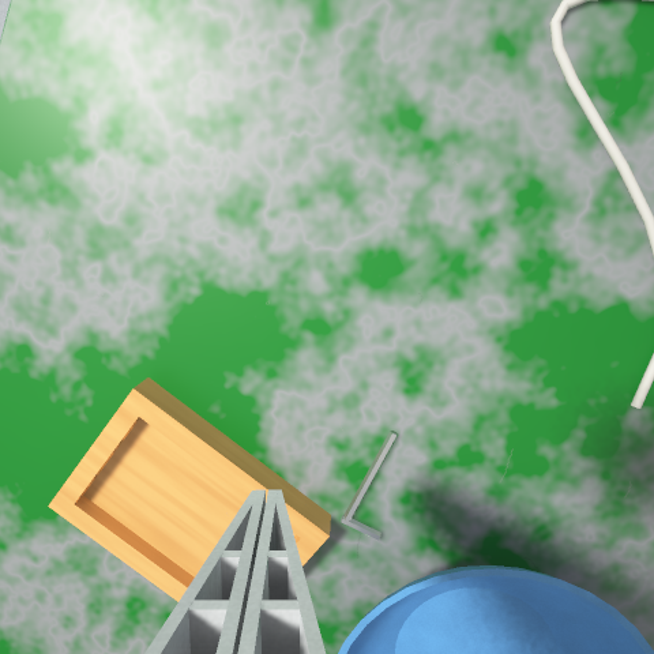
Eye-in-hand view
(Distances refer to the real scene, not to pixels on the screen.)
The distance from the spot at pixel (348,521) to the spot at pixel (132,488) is 10cm.
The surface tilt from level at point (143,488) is 0 deg.
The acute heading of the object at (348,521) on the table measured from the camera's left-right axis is 64 deg.
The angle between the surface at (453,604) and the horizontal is 0 deg.
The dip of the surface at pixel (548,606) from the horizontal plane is 36 deg.
